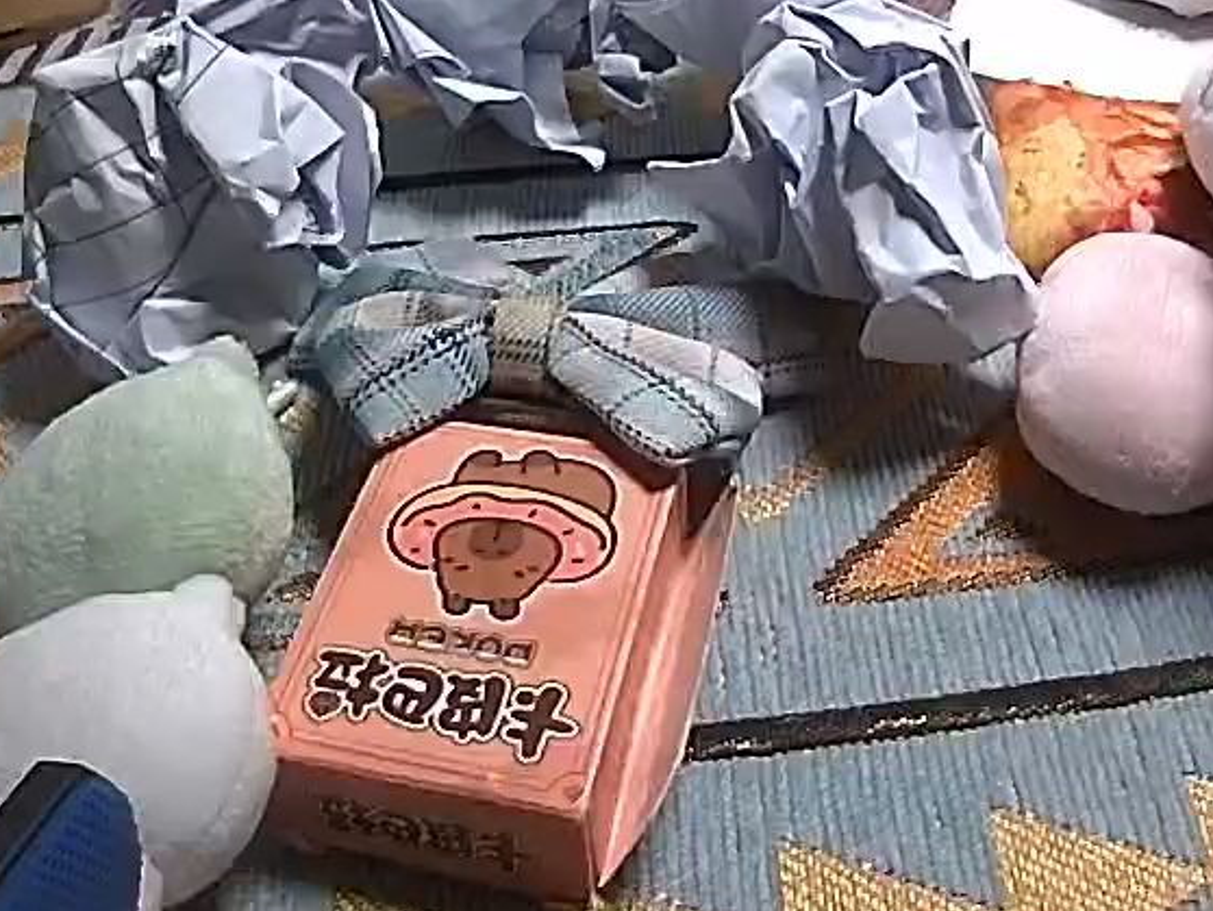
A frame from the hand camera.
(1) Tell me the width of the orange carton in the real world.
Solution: 48 millimetres
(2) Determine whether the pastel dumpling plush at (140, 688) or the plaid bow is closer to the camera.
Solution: the pastel dumpling plush
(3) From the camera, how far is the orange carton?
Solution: 145 millimetres
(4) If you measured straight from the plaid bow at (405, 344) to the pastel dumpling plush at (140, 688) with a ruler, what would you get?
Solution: 67 millimetres
